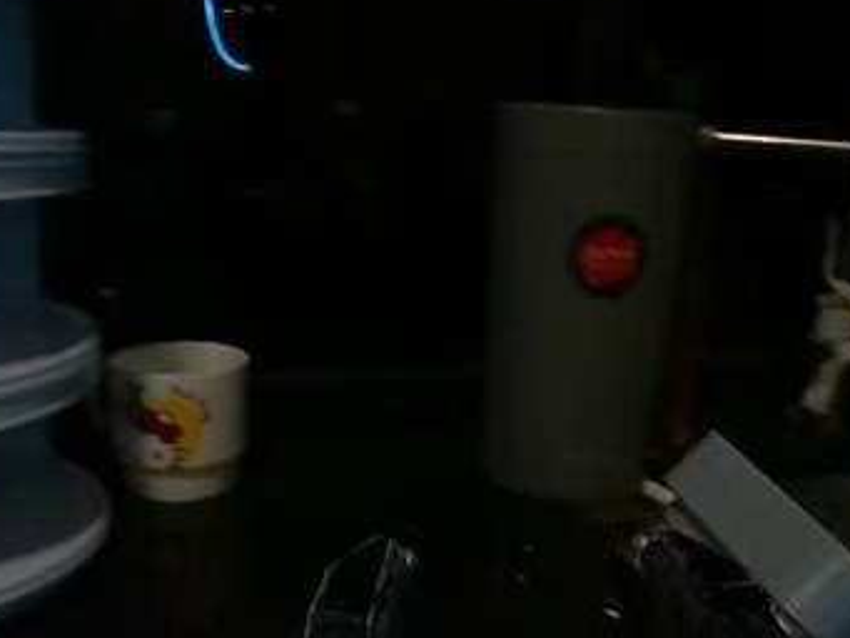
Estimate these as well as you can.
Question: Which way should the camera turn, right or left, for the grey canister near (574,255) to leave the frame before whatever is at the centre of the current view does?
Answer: left

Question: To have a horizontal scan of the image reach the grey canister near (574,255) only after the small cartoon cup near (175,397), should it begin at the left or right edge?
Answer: left

